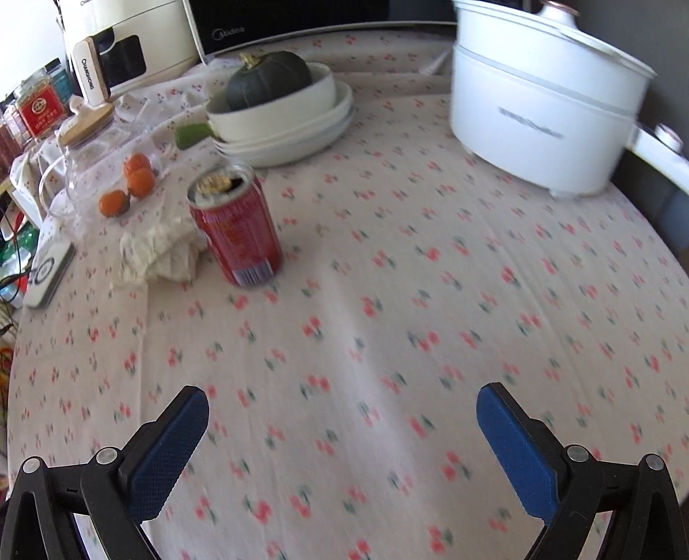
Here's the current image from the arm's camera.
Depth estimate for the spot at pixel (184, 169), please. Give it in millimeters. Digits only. 365
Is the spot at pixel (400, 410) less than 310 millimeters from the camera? Yes
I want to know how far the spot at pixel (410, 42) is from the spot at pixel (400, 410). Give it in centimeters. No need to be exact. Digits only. 47
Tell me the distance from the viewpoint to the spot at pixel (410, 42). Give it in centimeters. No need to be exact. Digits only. 34
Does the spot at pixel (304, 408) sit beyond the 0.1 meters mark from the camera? Yes
